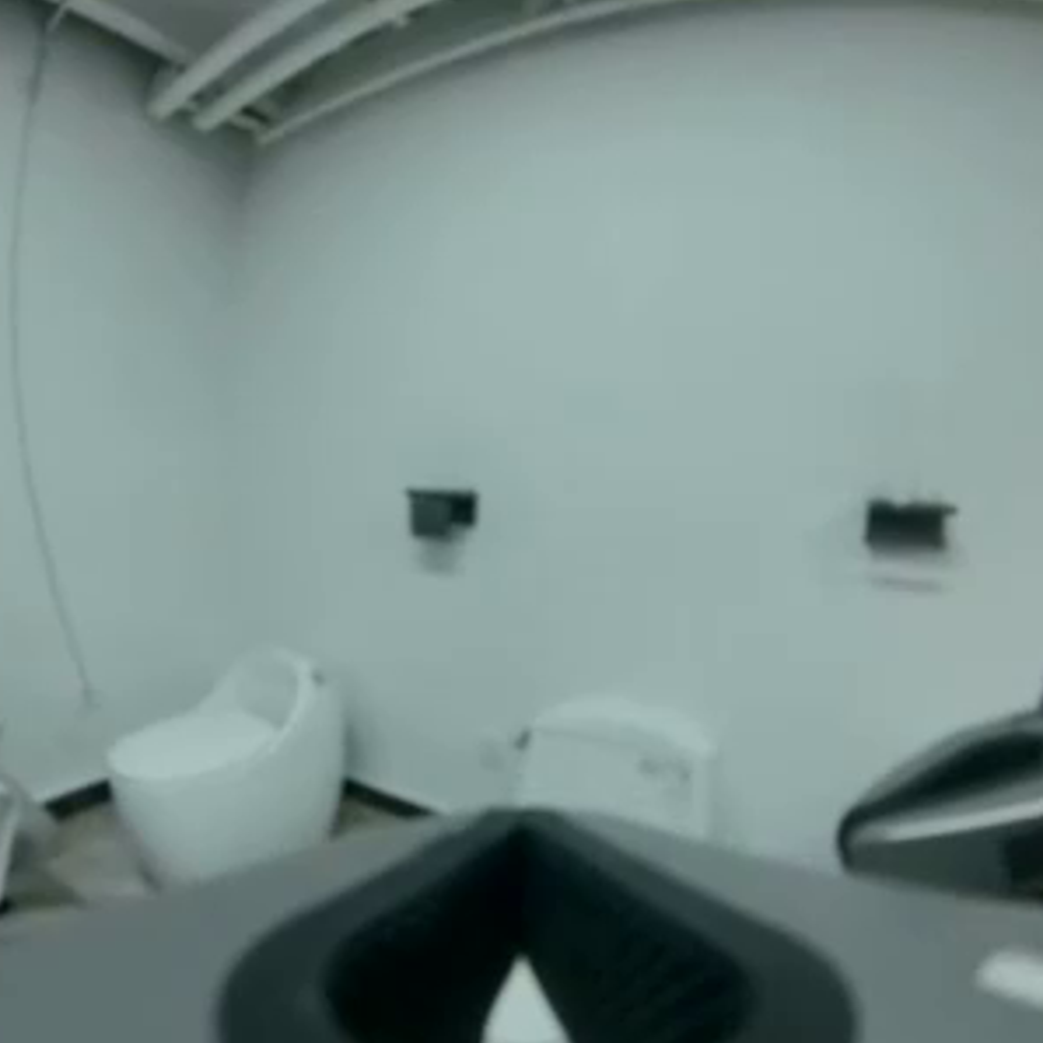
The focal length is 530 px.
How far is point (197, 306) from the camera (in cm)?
170.4
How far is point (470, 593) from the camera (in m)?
1.449
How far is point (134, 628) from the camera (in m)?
1.612
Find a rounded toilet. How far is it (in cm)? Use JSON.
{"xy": [232, 771], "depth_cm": 113.1}
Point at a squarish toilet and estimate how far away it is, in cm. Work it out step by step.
Pixel: (614, 757)
Edges: (520, 742), (713, 776)
Size in the image = sqrt((713 - 520)^2 + (776 - 742)^2) = 196 px
True size: about 38.5 cm
Depth = focal length * true size / size in the image = 530 * 38.5 / 196 = 104.1 cm
